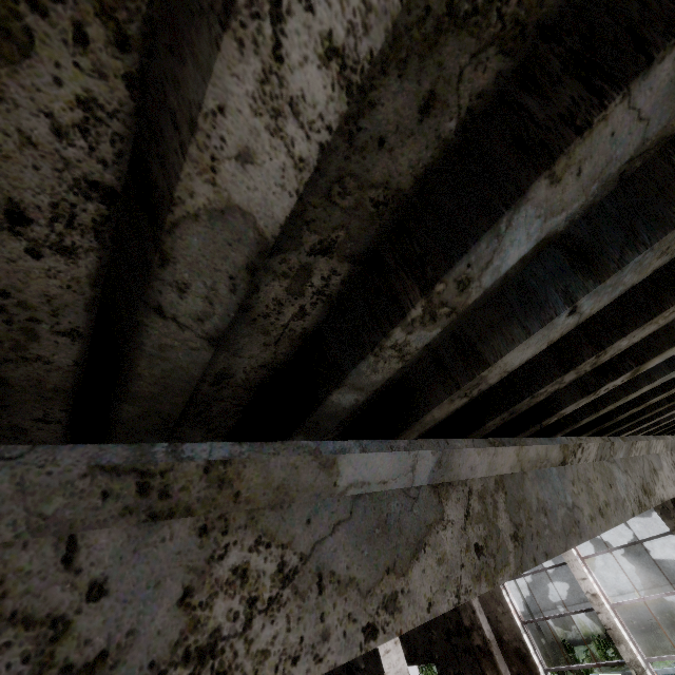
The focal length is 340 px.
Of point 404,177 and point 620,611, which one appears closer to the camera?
point 404,177

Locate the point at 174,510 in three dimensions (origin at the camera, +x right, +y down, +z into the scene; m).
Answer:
(-0.29, 0.31, 0.60)

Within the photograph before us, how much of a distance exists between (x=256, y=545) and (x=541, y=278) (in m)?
1.05

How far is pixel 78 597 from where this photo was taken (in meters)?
0.50

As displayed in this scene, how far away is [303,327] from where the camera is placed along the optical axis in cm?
98

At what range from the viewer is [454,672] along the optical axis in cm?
826

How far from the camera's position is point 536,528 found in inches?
50.4

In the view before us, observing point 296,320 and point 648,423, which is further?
point 648,423

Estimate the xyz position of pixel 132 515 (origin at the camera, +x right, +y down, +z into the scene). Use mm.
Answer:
(-339, 294, 558)

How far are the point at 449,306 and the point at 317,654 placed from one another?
2.57 ft

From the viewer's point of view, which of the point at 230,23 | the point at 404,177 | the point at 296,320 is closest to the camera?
the point at 230,23

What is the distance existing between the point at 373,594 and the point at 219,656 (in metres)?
0.36

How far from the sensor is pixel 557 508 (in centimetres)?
142

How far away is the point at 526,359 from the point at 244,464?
1.02 metres

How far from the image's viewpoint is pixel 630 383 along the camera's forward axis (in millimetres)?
2053

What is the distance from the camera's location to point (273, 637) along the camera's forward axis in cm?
63

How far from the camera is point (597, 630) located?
1377 cm

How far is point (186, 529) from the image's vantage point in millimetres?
604

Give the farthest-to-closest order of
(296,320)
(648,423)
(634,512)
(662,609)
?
1. (662,609)
2. (648,423)
3. (634,512)
4. (296,320)

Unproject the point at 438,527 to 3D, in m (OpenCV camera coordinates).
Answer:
(0.29, 0.55, 0.98)

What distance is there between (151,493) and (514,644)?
33.5 feet

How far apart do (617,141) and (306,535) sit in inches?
37.6
